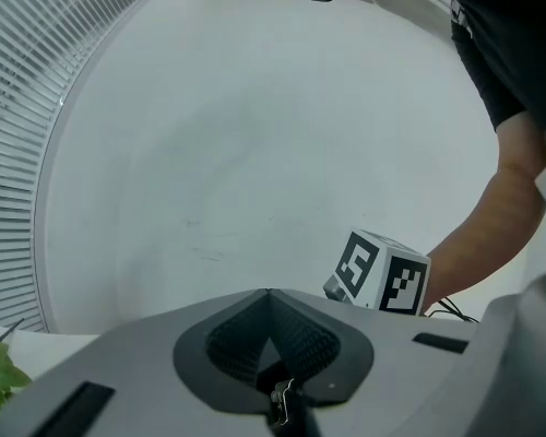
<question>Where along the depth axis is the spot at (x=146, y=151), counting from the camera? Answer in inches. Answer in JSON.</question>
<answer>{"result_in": 18.6}</answer>
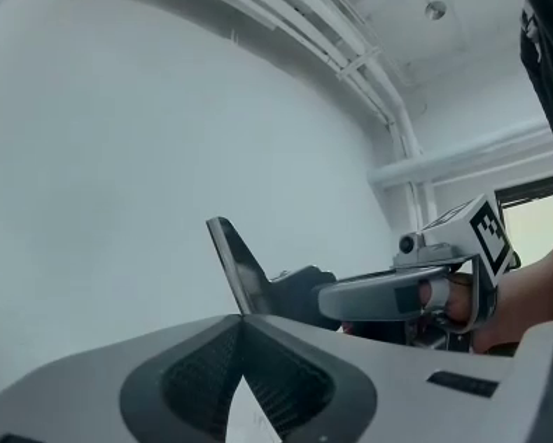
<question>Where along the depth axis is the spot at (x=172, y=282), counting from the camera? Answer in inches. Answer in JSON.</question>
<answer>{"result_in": 29.0}</answer>
